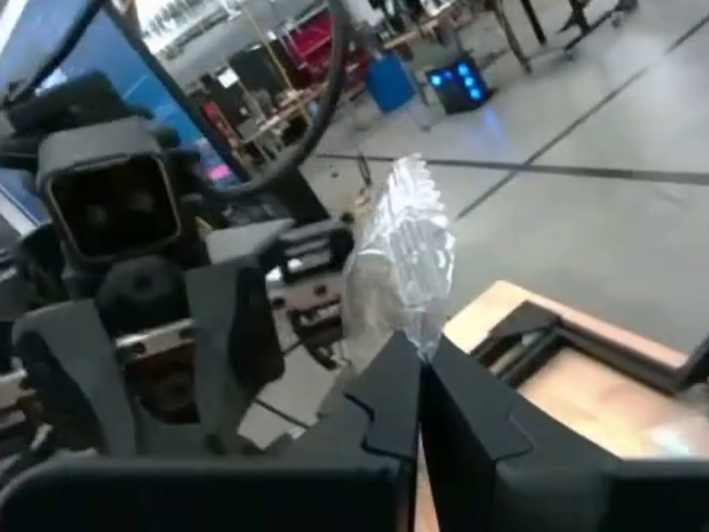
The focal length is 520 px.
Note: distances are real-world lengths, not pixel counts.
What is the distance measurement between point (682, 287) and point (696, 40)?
7.874 ft

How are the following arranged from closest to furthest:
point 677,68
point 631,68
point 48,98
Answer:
1. point 48,98
2. point 677,68
3. point 631,68

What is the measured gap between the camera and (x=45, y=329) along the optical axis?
19.0 cm

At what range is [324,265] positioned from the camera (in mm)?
249

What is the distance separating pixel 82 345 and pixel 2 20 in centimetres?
85.2

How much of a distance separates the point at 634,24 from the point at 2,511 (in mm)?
5070

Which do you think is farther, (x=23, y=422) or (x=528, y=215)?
(x=528, y=215)

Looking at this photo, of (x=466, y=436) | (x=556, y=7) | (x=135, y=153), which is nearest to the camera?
(x=466, y=436)

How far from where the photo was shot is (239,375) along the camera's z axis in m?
0.199

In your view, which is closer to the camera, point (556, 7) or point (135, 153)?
point (135, 153)

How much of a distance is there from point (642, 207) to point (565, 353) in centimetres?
195.8

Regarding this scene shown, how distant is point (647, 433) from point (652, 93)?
10.498ft

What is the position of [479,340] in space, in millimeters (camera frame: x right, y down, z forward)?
(151, 90, 624)

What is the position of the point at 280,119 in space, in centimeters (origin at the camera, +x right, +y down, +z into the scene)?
(-82.2, -164.6, 584.9)

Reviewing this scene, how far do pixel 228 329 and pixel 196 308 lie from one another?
0.016 metres

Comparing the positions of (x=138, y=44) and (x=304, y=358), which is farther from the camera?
(x=304, y=358)

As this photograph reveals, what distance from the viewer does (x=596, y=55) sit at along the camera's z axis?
4.018 m

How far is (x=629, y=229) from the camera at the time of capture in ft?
6.884

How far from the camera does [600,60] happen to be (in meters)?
3.906

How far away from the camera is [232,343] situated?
0.646ft

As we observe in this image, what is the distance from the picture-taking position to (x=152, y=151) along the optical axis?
0.212m

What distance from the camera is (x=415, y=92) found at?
5.852 metres

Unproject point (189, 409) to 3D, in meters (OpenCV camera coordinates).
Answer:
(-0.068, 0.059, 0.217)
